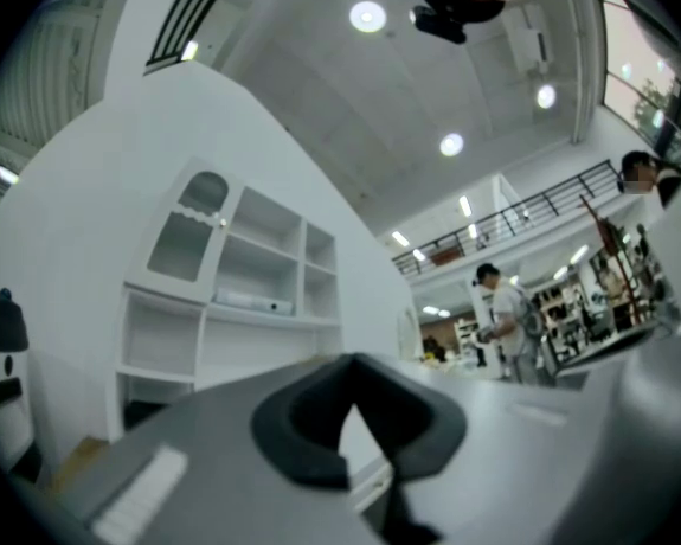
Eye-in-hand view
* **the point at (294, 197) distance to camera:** 1.49m
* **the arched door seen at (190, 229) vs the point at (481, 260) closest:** the arched door seen at (190, 229)
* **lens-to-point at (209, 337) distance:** 0.69m
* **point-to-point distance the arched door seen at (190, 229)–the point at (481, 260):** 4.58m
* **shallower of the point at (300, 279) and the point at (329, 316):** the point at (300, 279)
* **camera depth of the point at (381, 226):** 5.24m
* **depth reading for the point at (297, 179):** 1.63m
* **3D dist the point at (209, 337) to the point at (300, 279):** 0.51m
